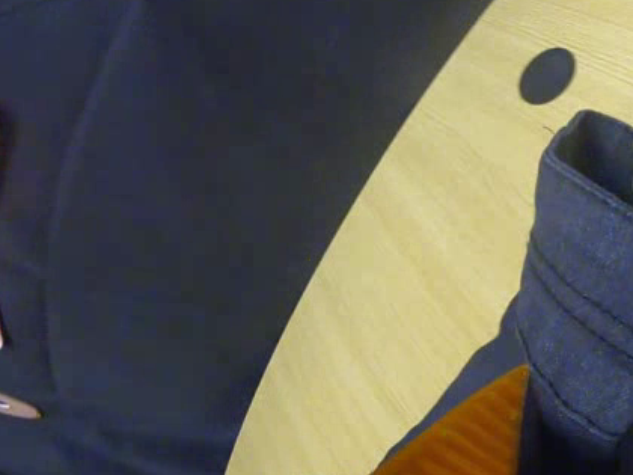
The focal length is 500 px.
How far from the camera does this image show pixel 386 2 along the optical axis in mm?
387

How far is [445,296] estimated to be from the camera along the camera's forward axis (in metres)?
0.358

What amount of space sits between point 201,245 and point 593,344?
0.433m

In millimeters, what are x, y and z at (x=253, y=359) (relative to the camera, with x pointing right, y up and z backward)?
(-98, -179, -631)

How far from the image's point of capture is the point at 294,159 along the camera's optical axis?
18.40 inches

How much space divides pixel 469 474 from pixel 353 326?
37.7 cm

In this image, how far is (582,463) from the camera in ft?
0.337

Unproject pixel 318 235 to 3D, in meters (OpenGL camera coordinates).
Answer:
(0.003, 0.002, -0.533)

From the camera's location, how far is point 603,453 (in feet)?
0.316

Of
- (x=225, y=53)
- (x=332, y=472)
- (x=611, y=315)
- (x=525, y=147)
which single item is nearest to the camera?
(x=611, y=315)

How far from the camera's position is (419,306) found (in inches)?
15.07

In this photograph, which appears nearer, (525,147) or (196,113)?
(525,147)

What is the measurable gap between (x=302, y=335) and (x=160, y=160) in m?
0.267

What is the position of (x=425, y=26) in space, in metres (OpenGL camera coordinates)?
(0.090, 0.228, -0.414)

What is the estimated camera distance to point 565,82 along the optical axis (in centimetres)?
30.4

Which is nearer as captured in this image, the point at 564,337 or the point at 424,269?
the point at 564,337

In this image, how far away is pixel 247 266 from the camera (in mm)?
532

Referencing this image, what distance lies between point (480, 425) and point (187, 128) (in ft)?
1.245

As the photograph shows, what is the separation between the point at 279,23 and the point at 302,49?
0.035 meters

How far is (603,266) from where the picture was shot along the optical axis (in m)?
0.110

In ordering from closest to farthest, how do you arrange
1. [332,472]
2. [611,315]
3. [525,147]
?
[611,315], [525,147], [332,472]

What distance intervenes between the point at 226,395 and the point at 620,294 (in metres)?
0.654
